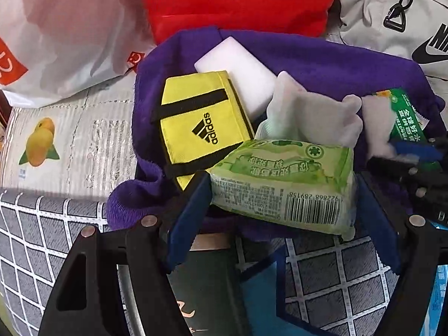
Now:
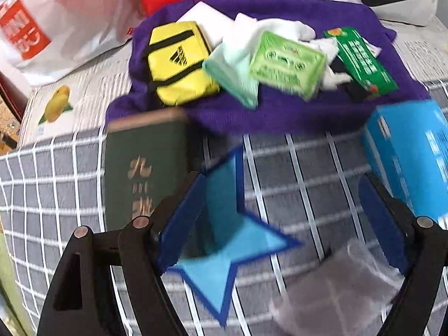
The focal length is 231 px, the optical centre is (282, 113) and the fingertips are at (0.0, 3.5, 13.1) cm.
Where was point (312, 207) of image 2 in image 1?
[352, 305]
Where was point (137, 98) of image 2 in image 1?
[149, 186]
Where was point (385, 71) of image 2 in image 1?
[431, 148]
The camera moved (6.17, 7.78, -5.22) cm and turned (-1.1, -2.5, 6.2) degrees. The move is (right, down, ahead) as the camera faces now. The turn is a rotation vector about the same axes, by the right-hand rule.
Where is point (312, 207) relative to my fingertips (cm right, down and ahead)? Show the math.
Match in image 1: (352, 305)
Lens distortion: too large to triangulate
Estimated depth ≈ 20.4 cm
Right of the camera ≈ 2.8 cm
Down from the camera ≈ 8.8 cm
Offset = (right, down, depth) - fingertips = (2.8, 8.8, 20.4) - (0.0, 3.5, 13.1) = (2.8, 5.3, 7.3) cm
Between the fingers? no
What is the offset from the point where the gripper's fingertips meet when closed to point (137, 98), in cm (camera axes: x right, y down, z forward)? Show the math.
Match in image 1: (149, 186)
Lens distortion: too large to triangulate
Estimated depth ≈ 20.4 cm
Right of the camera ≈ -15.0 cm
Down from the camera ≈ -1.6 cm
Offset = (right, down, depth) - fingertips = (-15.0, -1.6, 20.4) - (0.0, 3.5, 13.1) = (-15.0, -5.1, 7.3) cm
Between the fingers? no
